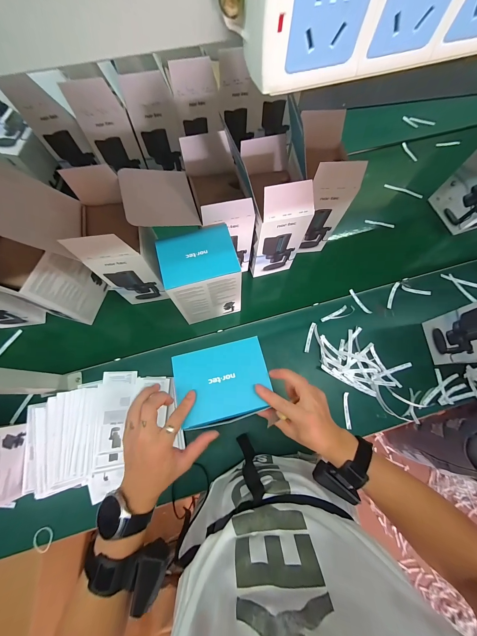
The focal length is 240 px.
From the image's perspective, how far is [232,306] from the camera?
2.024 ft

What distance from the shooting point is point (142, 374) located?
0.61m

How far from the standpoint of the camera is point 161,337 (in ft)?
3.33

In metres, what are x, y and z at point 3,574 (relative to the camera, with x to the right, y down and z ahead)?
(-0.637, 0.694, 0.640)

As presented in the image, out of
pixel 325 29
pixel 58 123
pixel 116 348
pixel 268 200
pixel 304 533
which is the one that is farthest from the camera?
pixel 116 348

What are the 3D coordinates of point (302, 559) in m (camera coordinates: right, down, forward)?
(0.071, 0.268, 0.262)

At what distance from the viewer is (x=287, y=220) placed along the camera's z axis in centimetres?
49.4

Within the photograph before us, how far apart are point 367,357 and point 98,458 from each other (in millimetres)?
684

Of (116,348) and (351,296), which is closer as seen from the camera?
(351,296)

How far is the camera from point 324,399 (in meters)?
0.38

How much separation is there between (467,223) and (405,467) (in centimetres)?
121.4

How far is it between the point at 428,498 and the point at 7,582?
41.14 inches

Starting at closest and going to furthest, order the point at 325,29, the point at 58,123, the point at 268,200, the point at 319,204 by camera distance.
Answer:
the point at 325,29 < the point at 268,200 < the point at 319,204 < the point at 58,123

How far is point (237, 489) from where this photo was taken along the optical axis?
15.35 inches

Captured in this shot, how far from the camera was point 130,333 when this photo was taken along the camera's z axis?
0.93m

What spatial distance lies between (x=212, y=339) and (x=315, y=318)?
0.29 m

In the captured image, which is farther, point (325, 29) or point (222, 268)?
point (222, 268)

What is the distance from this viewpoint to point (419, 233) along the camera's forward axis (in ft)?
2.62

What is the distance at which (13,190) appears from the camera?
0.40 metres

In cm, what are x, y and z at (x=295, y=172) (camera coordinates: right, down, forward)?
(13.9, -35.3, 57.5)

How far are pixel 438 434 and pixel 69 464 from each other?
94.1cm

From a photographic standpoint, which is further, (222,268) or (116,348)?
(116,348)

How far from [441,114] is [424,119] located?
64 millimetres
